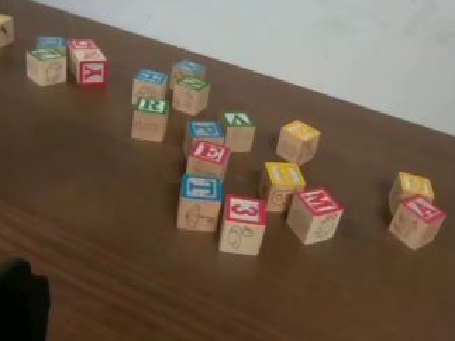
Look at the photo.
Prompt: How wide is the block at pixel (244, 224), for grasping purposes?
Response: Somewhere near 2.9 centimetres.

Prompt: In this image, which is closer: the blue-faced cube at pixel (150, 81) or the block at pixel (244, 224)?
Response: The block is closer to the camera.

